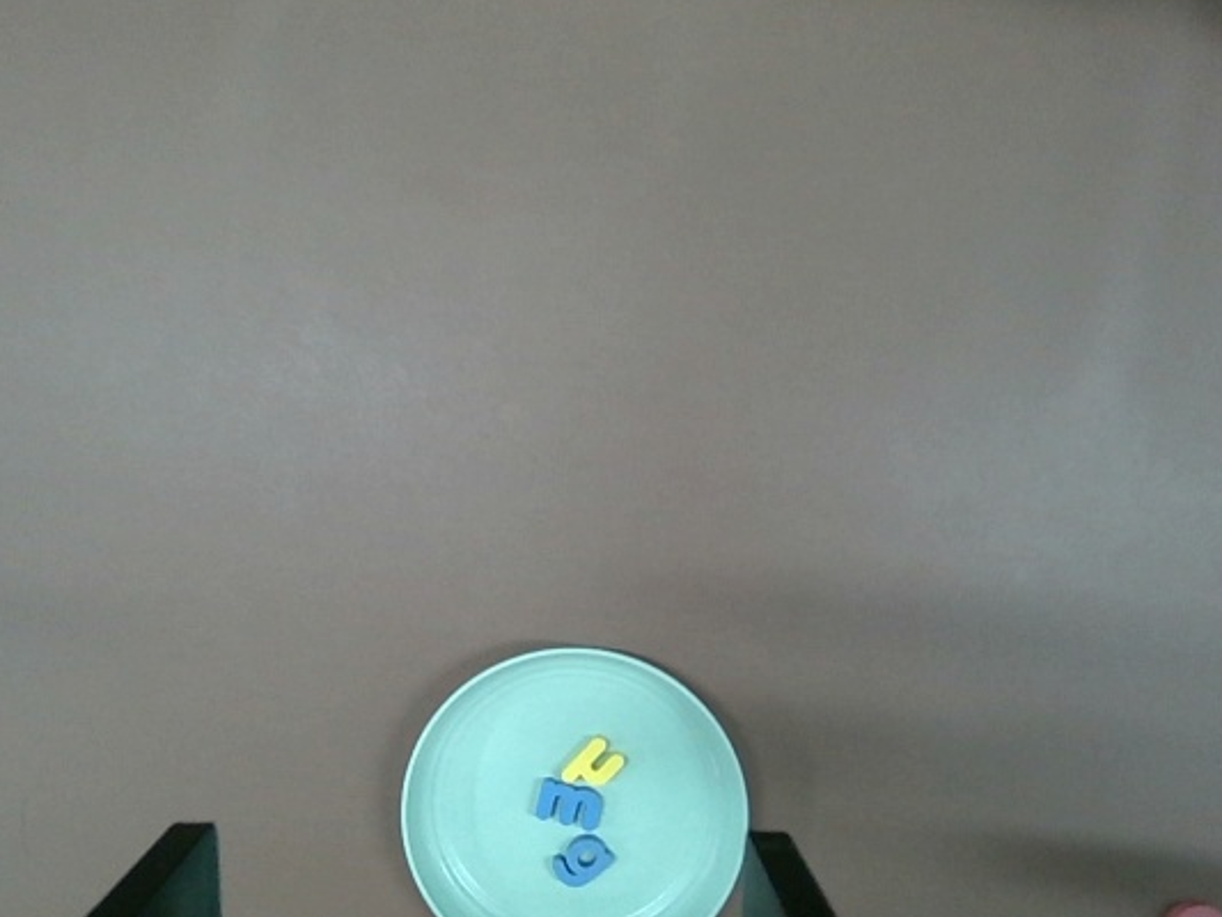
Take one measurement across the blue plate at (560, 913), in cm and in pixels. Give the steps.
Physical size ~ 19.9 cm
Edges: (402, 816), (746, 816)
Size in the image = 746 - 402 = 344 px
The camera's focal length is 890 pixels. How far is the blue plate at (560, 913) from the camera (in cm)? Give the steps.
Distance from the camera = focal length * physical size / size in the image = 890 * 19.9 / 344 = 51.5 cm
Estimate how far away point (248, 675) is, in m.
0.538
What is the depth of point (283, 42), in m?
0.512
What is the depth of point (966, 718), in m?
0.526
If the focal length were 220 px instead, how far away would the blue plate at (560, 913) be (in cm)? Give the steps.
Distance from the camera = focal length * physical size / size in the image = 220 * 19.9 / 344 = 12.7 cm
